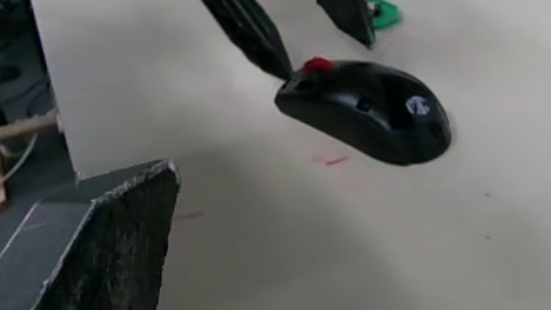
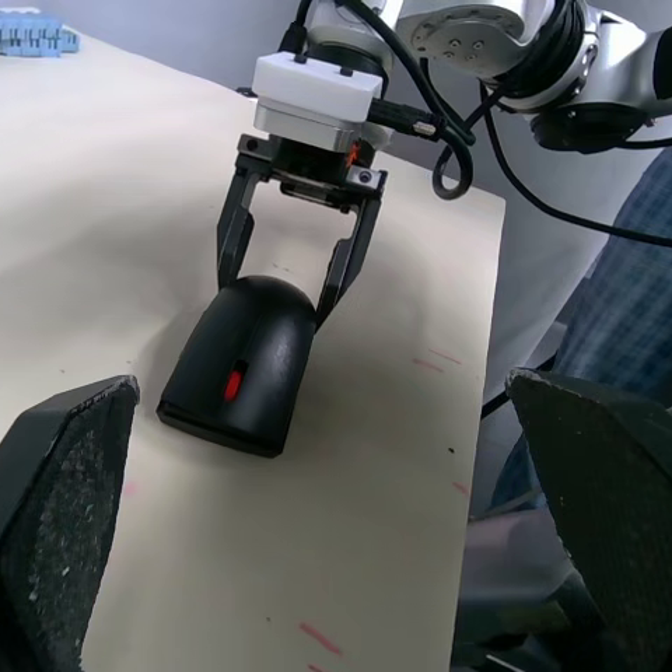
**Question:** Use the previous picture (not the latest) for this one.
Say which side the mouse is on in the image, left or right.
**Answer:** right

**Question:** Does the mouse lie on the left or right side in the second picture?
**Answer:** left

